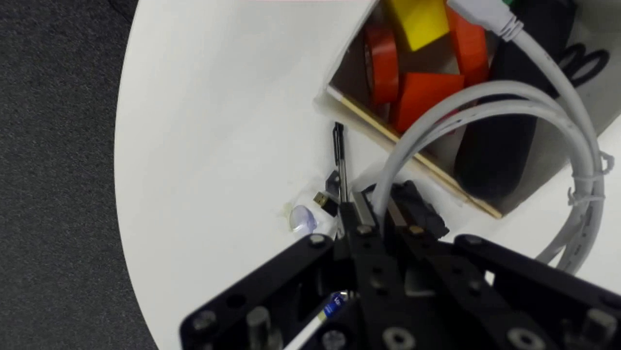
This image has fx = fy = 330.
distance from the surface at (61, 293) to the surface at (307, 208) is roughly 154 cm
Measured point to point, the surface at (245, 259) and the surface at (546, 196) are 35 cm apart.
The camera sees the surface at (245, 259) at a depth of 41 cm.
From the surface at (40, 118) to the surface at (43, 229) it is 46 cm.
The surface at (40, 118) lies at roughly 115 cm from the camera.
